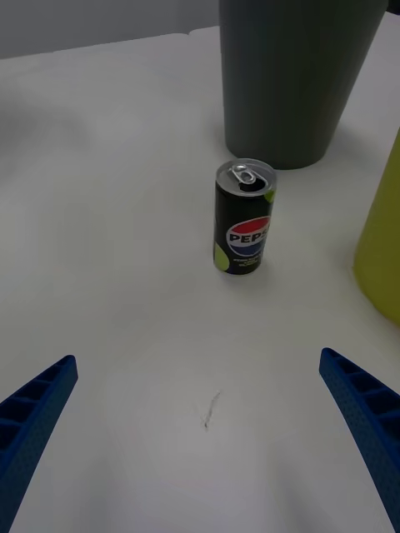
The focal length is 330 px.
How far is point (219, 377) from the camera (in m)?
0.263
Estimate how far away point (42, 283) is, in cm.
31.7
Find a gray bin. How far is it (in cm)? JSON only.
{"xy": [292, 78], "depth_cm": 35.8}
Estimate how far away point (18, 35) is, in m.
0.742
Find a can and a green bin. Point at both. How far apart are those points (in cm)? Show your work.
Can: pixel (244, 219), depth ≈ 27.5 cm
Green bin: pixel (381, 242), depth ≈ 27.9 cm
Gap in the image plane ≈ 12.0 cm
Depth gap = 27.9 − 27.5 = 0.4 cm
Distance = √(gap in the image plane² + depth gap²) = √(12.0² + 0.4²) = 12.0 cm
